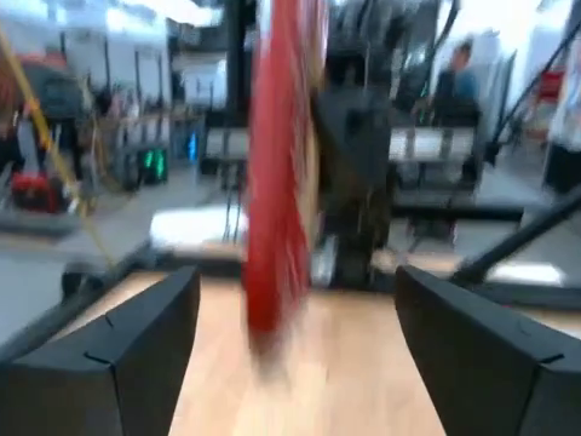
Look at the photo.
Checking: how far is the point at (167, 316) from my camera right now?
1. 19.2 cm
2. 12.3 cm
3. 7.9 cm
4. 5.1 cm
3. 7.9 cm
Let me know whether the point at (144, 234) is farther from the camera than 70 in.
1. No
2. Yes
2. Yes
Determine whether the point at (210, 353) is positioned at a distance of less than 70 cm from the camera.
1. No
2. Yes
2. Yes
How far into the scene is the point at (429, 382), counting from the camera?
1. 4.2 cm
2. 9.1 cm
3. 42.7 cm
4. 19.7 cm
2. 9.1 cm
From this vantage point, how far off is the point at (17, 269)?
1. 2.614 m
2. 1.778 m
1. 2.614 m
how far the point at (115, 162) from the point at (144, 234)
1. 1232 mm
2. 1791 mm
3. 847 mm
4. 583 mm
2. 1791 mm
